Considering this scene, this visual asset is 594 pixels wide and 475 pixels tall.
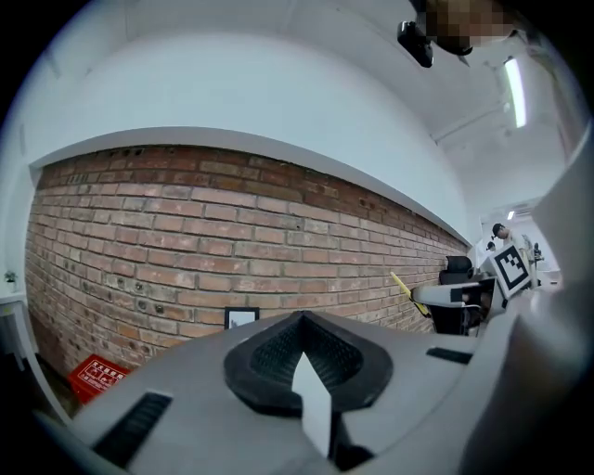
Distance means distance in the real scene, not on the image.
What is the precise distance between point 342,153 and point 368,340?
22.95 inches

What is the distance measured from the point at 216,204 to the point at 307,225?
0.343 meters

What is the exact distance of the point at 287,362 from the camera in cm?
7.8

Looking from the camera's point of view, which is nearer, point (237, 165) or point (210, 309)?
point (210, 309)

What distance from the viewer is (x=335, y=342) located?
0.224 feet

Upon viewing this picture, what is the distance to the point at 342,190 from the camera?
2.072 feet

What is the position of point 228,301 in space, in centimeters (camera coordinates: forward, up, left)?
(41.1, -20.4, 23.0)

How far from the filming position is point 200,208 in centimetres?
41.3

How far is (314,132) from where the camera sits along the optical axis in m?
0.444

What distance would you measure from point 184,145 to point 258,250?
52.0 centimetres

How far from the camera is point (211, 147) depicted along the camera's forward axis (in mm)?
435

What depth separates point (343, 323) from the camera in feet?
0.286

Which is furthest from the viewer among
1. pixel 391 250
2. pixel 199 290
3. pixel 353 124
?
pixel 391 250

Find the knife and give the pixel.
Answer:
(402, 285)

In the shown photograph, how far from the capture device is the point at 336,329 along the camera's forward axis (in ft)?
0.249

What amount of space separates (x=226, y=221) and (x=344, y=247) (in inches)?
18.93

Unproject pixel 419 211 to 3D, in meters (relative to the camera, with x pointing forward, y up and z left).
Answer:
(0.766, 0.192, -0.823)

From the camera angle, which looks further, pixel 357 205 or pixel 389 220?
pixel 389 220
